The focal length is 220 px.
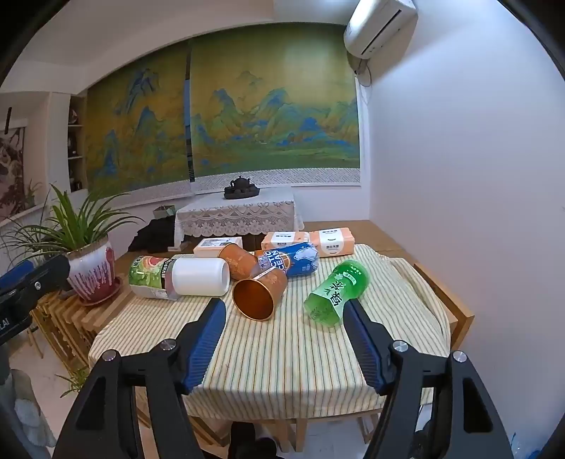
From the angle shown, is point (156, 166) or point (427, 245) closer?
point (427, 245)

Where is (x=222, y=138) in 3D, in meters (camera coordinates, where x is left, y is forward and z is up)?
(0.525, 1.681, 0.912)

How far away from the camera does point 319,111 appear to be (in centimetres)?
159.1

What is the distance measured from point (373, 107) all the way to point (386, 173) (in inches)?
24.03

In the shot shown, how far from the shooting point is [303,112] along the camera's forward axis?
160.0 cm

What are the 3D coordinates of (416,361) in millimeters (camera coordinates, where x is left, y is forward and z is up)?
(-49, 60, -43)

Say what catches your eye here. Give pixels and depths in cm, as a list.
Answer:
- white cup (201, 276): 36.6 cm
- green-labelled bottle (148, 276): 34.3 cm
- copper cup (259, 294): 34.4 cm
- striped cloth (282, 352): 26.6 cm
- blue can (287, 261): 42.3 cm
- green bottle (335, 293): 29.6 cm

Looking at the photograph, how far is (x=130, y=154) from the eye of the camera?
1.66 meters

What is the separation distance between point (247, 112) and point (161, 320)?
179.0cm

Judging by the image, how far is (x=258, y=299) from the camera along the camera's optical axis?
0.34 metres

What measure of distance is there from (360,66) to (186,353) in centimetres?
217.3

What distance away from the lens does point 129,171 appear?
172.5 cm

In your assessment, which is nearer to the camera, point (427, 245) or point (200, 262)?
point (200, 262)

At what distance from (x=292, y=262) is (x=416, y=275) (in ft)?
0.95

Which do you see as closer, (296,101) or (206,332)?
(206,332)

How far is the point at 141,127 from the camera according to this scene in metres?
1.57

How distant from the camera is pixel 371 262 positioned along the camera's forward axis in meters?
0.49

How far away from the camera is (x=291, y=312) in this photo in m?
0.35
